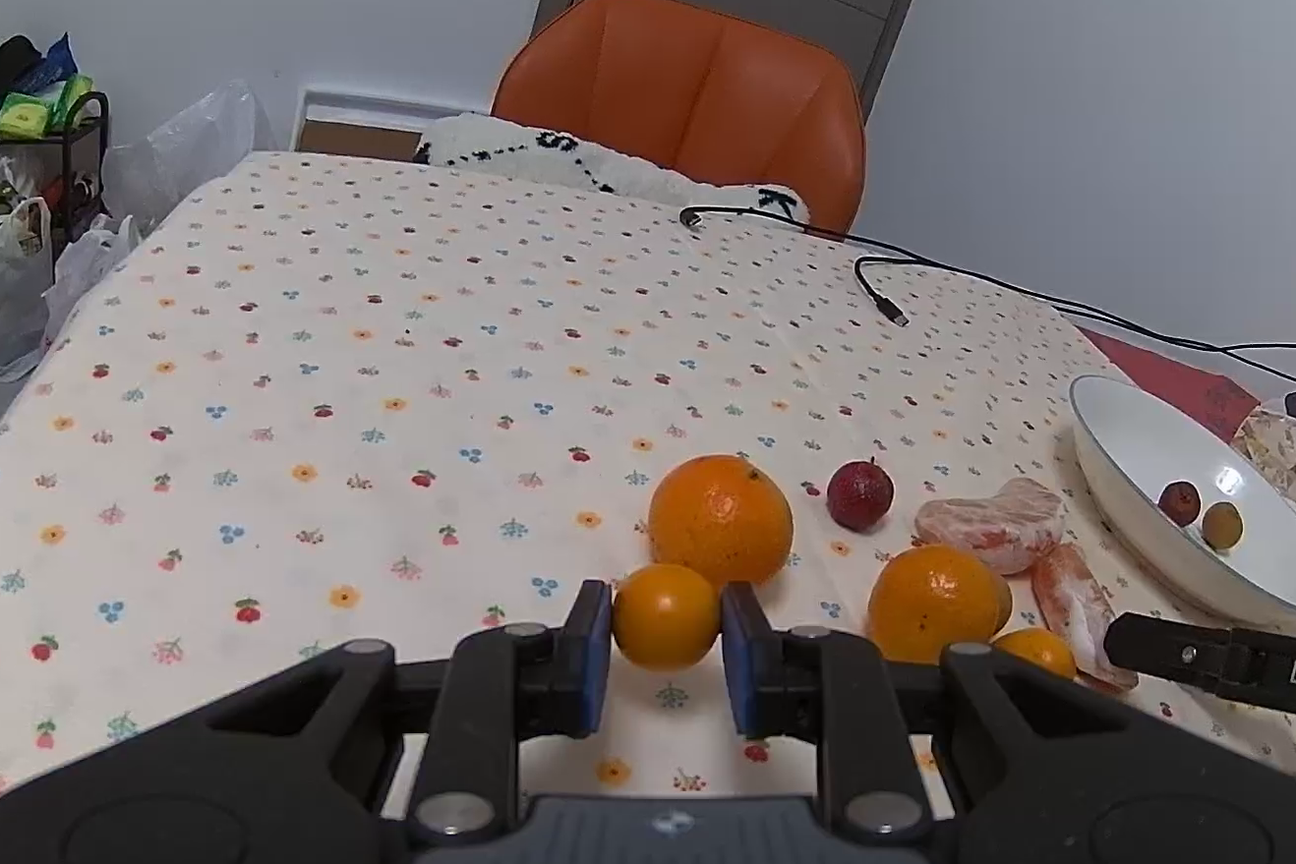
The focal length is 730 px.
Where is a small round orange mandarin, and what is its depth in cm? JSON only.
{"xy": [666, 630], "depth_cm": 14.5}
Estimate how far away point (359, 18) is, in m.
1.335
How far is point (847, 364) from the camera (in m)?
0.384
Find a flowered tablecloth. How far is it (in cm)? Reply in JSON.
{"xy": [334, 379], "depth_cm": 24.3}
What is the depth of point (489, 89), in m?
1.528
